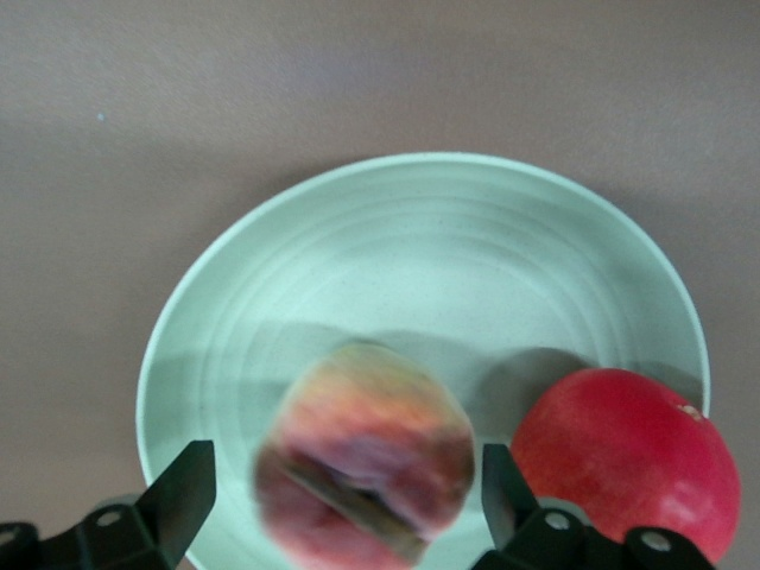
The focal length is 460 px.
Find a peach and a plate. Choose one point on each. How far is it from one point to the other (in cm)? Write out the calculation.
Peach: at (362, 456), depth ≈ 14.3 cm
Plate: at (416, 238), depth ≈ 18.0 cm
Difference in the image plane ≈ 7.4 cm
Depth difference = 18.0 − 14.3 = 3.7 cm
Total distance = √(difference in the image plane² + depth difference²) = √(7.4² + 3.7²) = 8.3 cm
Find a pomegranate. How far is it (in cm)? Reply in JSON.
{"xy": [624, 456], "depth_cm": 14.7}
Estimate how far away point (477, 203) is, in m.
0.173
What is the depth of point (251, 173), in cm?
17.7
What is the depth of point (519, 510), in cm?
11.3
